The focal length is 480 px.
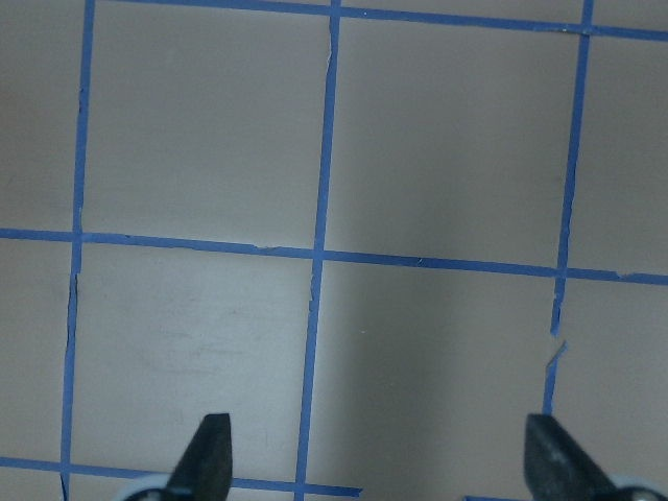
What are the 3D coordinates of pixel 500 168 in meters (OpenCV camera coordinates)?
(0.161, -0.083, 0.476)

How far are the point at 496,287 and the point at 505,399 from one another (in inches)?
4.44

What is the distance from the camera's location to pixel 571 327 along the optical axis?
0.48 meters

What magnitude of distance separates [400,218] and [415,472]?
0.839 ft

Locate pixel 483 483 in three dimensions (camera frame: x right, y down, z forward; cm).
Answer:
(14.8, 23.4, 48.8)

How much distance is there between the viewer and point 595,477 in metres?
0.11

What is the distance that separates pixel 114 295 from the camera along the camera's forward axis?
0.48 meters

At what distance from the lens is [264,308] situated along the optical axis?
1.580 feet

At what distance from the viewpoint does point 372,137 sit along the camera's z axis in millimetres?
475

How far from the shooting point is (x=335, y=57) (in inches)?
18.57

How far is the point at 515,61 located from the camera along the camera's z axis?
0.47 meters

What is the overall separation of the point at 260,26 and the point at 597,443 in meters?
0.53

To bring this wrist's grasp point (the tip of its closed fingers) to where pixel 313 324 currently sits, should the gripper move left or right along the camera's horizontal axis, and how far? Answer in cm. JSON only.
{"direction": "left", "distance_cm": 3.5}

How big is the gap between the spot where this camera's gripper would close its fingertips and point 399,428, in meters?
0.35

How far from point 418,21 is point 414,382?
13.98 inches

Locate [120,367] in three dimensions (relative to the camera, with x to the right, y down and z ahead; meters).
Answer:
(-0.216, 0.116, 0.484)

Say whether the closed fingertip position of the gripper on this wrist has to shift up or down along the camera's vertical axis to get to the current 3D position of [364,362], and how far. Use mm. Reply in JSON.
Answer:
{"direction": "down", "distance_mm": 53}

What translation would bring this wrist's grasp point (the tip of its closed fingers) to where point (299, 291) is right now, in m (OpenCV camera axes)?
(-0.050, -0.018, 0.321)

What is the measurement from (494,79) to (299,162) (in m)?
0.21

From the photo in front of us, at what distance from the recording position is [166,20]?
0.47 metres

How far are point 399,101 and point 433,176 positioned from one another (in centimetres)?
8.1

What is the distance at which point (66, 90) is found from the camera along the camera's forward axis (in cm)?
47.3
